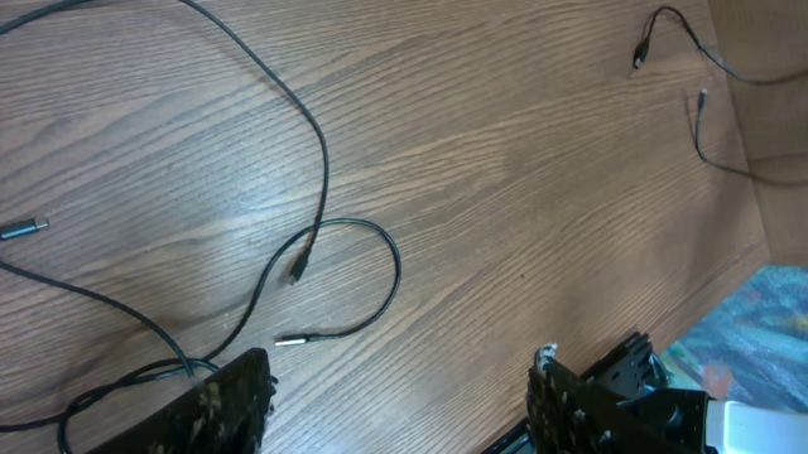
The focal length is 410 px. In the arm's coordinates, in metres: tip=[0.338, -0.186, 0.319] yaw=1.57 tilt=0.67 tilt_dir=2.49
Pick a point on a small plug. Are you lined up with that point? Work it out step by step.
Small plug: at (27, 227)
Going straight down, the gripper lands at: (255, 279)
Gap right in the image ~ -0.170 m
Gap up in the image ~ 0.044 m
Image right, in the arm's axes = (cos(yaw), sin(yaw)) = (cos(1.57), sin(1.57)) = (0.001, 1.000)
Image up, in the arm's axes = (-sin(yaw), cos(yaw)) = (-1.000, 0.001)
Move = gap right * image right + gap up * image up = -0.170 * (0.001, 1.000) + 0.044 * (-1.000, 0.001) = (-0.044, -0.170) m
Target = tip + move = (0.338, -0.186) + (-0.044, -0.170) = (0.294, -0.356) m
Length of the move = sqrt((-0.044)**2 + (-0.170)**2) = 0.176 m
Lined up (within 0.02 m)? 0.176 >= 0.02, so no
